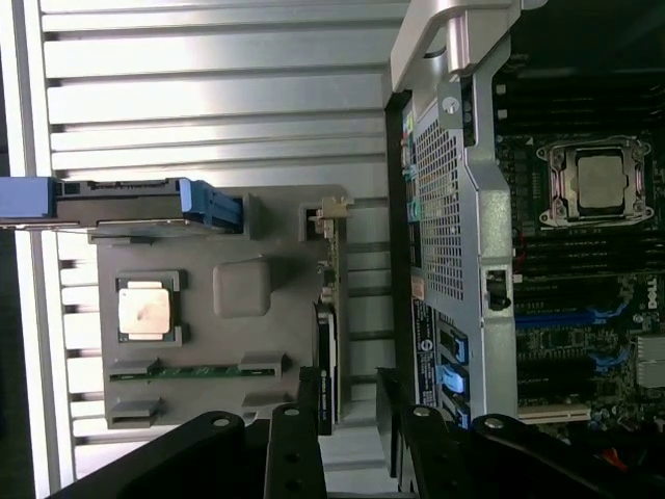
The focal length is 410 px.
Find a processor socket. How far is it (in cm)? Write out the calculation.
Position in the image: (596, 176)
Edge pixels: (550, 184), (643, 180)
Size in pixels = √((643 - 550)² + (184 - 180)²) = 93 px
Actual size ≈ 8.3 cm
Depth = focal length × actual size / size in pixels = 410 × 8.3 / 93 = 36.6 cm
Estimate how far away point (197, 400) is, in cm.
36.1
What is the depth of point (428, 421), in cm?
10.2
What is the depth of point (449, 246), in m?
0.248
